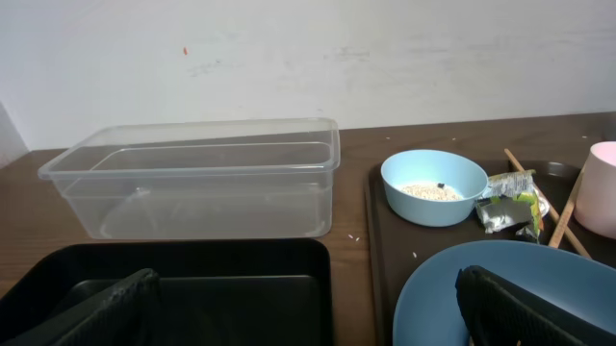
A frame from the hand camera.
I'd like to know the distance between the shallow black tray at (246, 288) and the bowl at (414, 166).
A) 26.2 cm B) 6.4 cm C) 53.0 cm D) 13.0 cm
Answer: A
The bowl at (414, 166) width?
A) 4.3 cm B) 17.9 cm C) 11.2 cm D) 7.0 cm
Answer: C
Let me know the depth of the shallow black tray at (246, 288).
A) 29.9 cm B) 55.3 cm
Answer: A
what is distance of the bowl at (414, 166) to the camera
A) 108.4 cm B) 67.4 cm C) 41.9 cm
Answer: C
